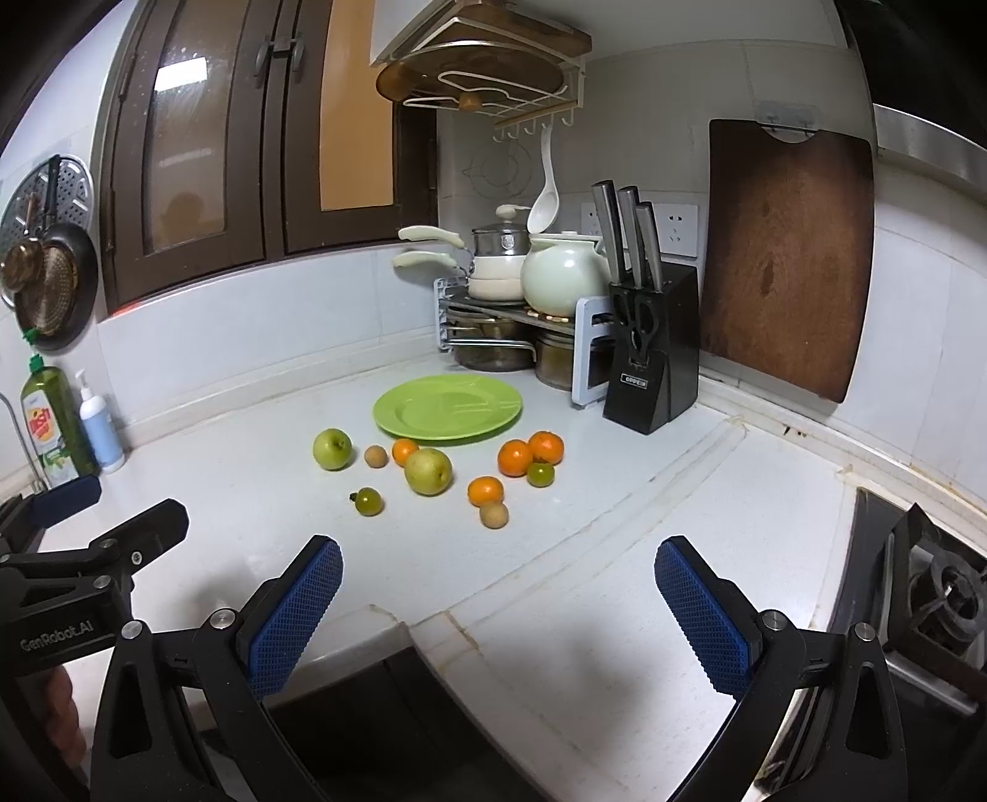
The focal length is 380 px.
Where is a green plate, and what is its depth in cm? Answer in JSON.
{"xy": [457, 405], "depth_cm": 58.6}
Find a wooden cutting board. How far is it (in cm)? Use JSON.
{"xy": [789, 248], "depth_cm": 36.9}
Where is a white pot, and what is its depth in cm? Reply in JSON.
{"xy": [563, 268], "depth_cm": 51.0}
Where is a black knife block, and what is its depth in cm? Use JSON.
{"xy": [652, 385], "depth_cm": 47.7}
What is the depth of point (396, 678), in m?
0.234
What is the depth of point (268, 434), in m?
0.516
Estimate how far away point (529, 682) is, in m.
0.211
